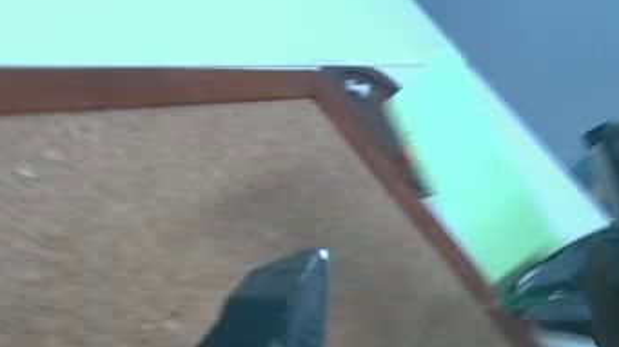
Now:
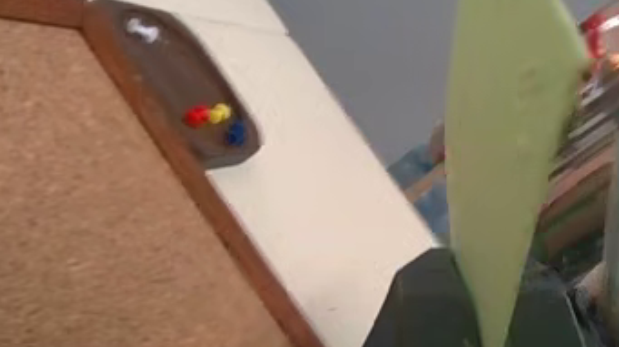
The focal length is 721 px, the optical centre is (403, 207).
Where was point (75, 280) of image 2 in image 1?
[346, 297]
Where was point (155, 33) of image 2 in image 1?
[367, 88]
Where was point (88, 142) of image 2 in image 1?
[336, 189]
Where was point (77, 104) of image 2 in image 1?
[323, 159]
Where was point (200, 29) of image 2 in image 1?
[395, 75]
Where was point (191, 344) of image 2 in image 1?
[433, 342]
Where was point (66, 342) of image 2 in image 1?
[349, 343]
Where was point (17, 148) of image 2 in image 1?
[292, 200]
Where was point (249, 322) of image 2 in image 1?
[474, 323]
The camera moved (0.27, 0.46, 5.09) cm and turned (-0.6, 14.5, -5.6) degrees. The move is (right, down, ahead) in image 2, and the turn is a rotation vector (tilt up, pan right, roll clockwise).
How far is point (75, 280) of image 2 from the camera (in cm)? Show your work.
Same point in image 1: (346, 297)
Lens distortion: small
With the camera's turn undone = (346, 297) rotated by (0.6, -14.5, 5.6) degrees = (146, 279)
Parallax in x = 146 - 75 = 71 px
Pixels from centre = 146 - 403 = -257 px
Depth = (focal length · move right - pixels from centre · move ahead) / parallax = (721 · 0.27 - (-257) · 5.09) / 71 = (194.67 - (-1308.13)) / 71 = 1502.8 / 71 = 21.2 cm
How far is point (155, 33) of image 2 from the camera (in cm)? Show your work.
Same point in image 1: (367, 88)
Lens distortion: small
With the camera's turn undone = (367, 88) rotated by (0.6, -14.5, 5.6) degrees = (191, 62)
Parallax in x = 191 - 155 = 36 px
Pixels from centre = 191 - 403 = -212 px
Depth = (focal length · move right - pixels from centre · move ahead) / parallax = (721 · 0.27 - (-212) · 5.09) / 36 = (194.67 - (-1079.08)) / 36 = 1273.75 / 36 = 35.4 cm
